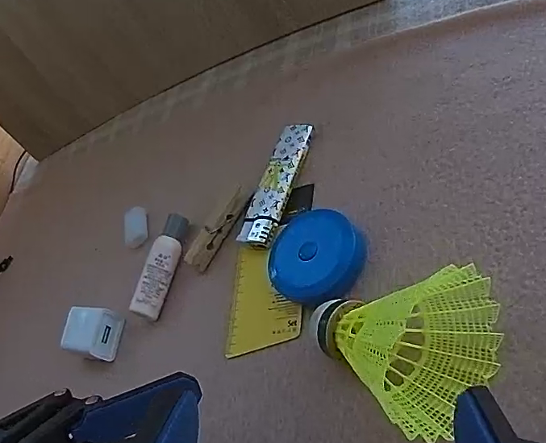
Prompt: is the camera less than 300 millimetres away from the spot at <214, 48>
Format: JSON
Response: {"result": false}

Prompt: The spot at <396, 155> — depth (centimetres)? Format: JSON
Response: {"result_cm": 25.5}

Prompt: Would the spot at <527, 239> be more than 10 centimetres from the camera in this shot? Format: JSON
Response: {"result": true}

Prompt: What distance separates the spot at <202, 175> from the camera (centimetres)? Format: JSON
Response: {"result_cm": 36.3}

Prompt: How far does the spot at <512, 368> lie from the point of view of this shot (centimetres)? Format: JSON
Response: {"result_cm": 16.8}

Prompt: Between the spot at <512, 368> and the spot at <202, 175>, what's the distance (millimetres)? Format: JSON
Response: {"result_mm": 258}

